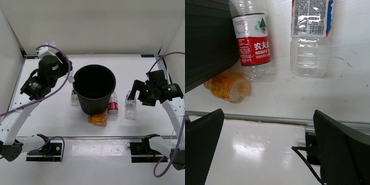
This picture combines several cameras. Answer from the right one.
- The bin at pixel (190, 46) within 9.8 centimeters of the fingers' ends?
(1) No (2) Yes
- 1
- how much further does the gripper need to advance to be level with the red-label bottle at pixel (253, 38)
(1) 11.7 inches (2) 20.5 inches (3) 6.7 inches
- 3
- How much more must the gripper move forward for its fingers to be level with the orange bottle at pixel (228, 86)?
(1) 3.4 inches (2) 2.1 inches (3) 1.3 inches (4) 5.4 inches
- 4
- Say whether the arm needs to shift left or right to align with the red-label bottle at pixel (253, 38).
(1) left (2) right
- 1
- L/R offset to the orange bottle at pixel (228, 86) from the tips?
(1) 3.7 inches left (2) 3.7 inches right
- 1
